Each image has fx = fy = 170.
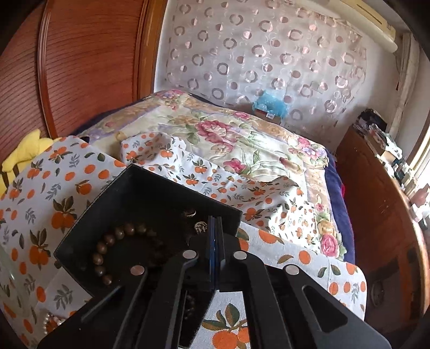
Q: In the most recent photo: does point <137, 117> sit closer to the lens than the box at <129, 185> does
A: no
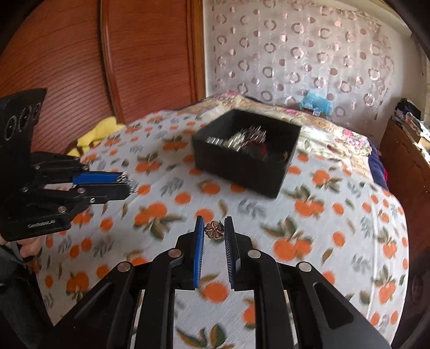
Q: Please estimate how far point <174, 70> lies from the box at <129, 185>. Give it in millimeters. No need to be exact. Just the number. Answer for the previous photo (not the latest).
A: 2091
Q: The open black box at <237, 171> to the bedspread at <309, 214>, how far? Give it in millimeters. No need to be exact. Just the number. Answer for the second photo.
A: 108
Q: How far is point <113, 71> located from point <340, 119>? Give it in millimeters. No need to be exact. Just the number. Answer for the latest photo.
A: 2156
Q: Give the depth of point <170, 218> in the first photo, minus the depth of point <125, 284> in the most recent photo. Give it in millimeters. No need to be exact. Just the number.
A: 121
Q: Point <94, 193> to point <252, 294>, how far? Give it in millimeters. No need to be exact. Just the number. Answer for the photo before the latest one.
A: 229
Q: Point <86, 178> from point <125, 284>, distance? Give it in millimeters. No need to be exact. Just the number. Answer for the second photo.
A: 123
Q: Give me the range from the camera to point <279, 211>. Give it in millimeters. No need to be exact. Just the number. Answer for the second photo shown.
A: 188
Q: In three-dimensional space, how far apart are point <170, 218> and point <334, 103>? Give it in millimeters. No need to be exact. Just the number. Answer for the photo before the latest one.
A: 1986
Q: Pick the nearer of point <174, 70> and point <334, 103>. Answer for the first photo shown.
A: point <334, 103>
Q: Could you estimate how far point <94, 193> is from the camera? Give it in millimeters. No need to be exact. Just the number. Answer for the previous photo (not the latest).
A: 187
